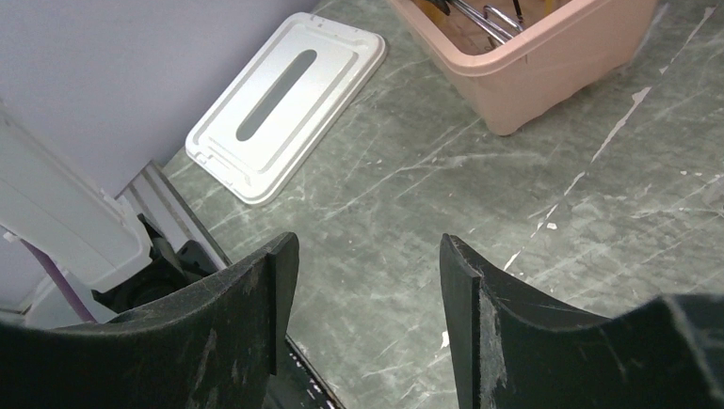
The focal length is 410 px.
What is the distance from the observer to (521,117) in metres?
0.396

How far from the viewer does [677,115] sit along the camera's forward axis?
36.5 centimetres

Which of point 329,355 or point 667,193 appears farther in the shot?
point 329,355

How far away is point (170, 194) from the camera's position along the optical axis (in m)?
0.616

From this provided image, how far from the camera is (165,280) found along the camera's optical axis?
1.281 feet

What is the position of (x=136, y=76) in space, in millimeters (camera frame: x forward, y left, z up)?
(587, 319, 181)

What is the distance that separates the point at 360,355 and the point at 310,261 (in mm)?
121

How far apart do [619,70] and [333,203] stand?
343mm

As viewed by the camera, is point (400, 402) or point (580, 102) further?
point (580, 102)

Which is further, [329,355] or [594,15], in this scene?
[329,355]

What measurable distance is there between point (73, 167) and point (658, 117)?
0.505m

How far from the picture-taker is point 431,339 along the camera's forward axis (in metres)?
0.377

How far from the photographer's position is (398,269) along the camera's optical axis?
16.49 inches

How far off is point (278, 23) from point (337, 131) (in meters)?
0.272

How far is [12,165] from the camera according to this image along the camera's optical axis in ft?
0.881

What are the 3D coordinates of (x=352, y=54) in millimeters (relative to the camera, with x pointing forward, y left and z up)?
(560, 13, 208)

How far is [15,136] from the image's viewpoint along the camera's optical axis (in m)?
0.261

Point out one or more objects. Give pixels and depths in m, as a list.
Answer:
- white lid [283, 102]: 0.574 m
